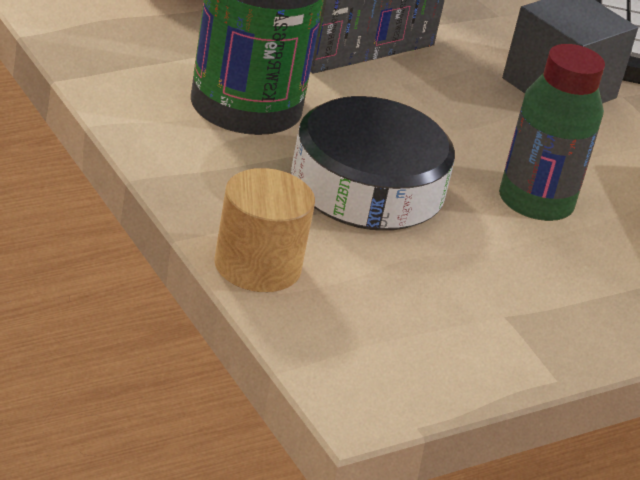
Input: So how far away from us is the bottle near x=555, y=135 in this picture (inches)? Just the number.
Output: 36.8
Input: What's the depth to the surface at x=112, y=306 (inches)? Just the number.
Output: 75.4
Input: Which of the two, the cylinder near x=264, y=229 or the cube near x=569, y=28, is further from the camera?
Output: cube
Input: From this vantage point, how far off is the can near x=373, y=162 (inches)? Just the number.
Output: 36.3
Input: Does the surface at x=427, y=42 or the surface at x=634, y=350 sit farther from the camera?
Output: surface at x=427, y=42
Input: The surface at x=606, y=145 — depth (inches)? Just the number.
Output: 41.0
